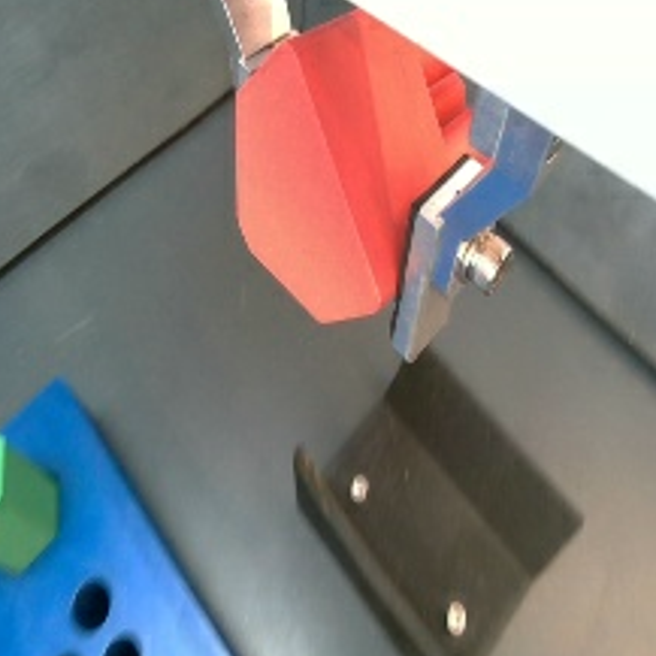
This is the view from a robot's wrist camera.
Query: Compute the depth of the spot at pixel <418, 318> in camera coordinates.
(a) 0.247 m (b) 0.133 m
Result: b
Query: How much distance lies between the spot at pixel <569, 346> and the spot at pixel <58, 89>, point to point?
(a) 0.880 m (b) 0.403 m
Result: b
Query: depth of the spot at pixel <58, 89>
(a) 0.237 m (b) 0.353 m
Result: b
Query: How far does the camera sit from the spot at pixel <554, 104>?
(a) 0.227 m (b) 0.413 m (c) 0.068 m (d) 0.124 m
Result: c
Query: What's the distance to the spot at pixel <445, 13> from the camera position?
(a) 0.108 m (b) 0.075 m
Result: b
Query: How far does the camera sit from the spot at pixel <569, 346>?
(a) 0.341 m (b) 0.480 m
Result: a
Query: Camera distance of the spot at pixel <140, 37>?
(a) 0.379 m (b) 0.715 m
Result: a
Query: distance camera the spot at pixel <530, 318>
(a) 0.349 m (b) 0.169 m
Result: a
